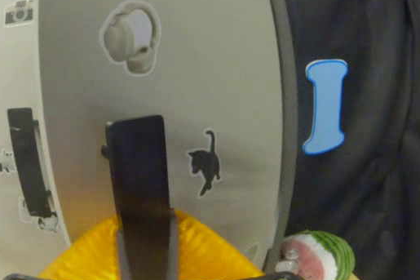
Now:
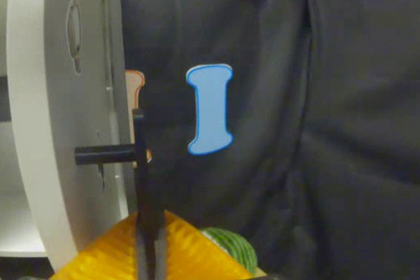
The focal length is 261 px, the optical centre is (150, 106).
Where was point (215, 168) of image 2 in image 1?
[325, 168]
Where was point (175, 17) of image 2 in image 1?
[293, 9]
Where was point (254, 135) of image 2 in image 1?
[364, 134]
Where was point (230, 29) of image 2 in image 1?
[343, 23]
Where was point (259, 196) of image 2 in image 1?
[360, 198]
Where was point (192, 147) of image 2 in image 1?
[307, 146]
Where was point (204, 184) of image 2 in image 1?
[314, 184]
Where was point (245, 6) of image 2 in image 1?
out of view
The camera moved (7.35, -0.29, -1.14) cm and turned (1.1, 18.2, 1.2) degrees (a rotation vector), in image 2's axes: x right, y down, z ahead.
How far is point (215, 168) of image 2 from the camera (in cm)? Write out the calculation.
Match in image 1: (325, 168)
Lens distortion: too large to triangulate
Estimated depth: about 54.9 cm
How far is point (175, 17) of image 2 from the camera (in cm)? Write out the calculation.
Match in image 1: (293, 9)
Lens distortion: too large to triangulate
Estimated depth: about 49.2 cm
